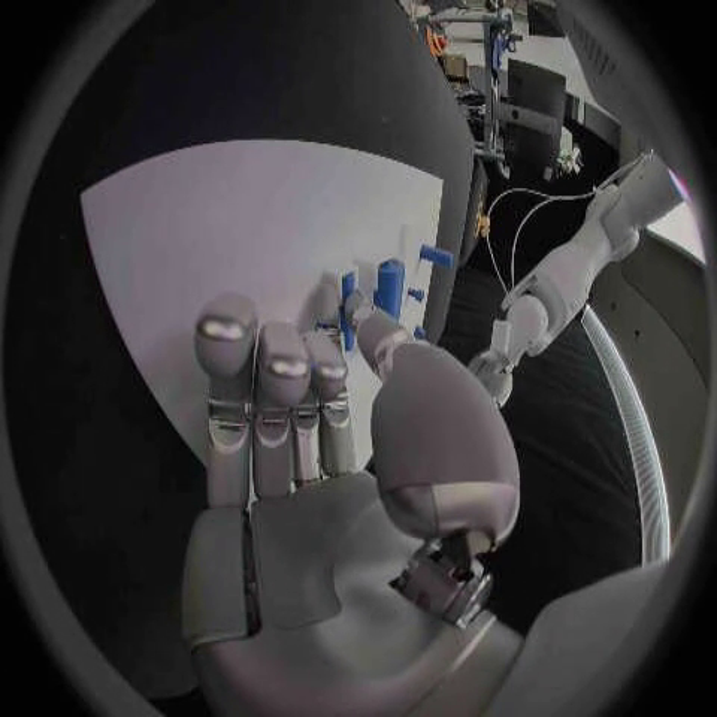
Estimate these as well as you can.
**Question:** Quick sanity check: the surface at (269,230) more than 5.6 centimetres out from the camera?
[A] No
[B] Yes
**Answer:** [B] Yes

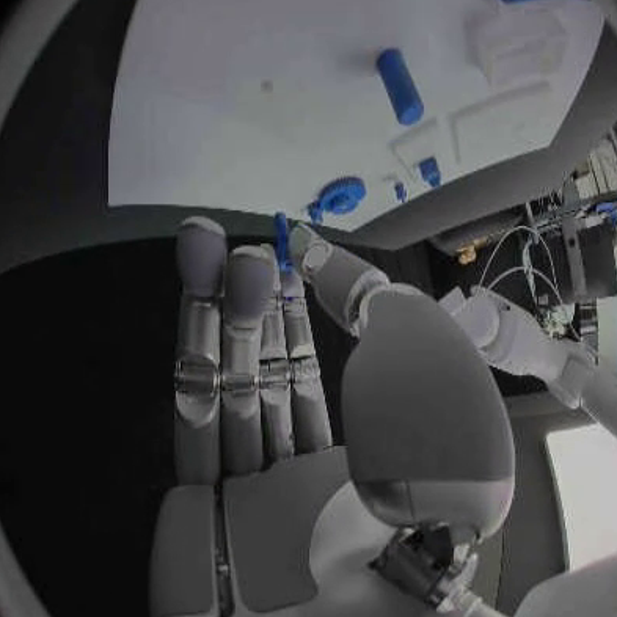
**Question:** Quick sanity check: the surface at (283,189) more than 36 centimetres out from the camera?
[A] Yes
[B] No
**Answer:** [B] No

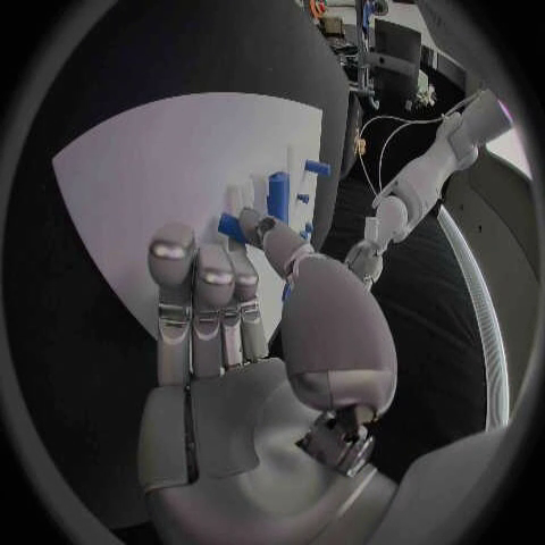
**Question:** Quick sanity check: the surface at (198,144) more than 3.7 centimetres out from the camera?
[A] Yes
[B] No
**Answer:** [A] Yes

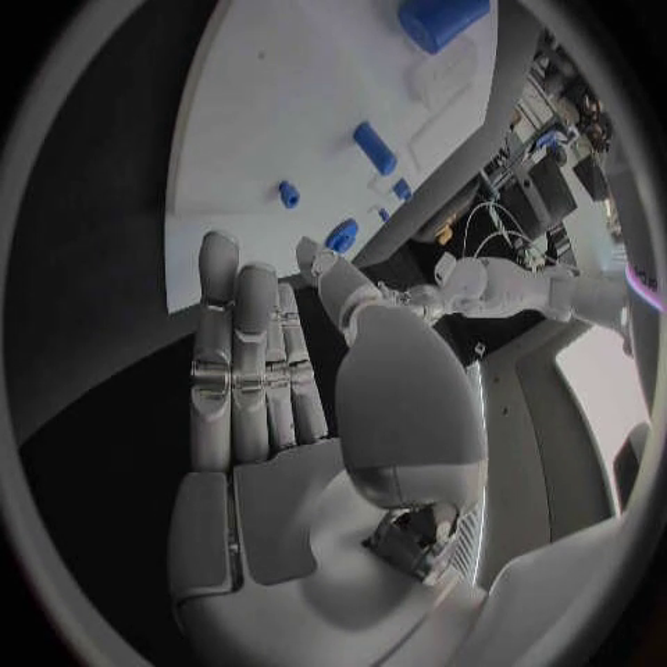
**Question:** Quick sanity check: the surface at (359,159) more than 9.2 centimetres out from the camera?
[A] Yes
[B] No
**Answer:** [A] Yes

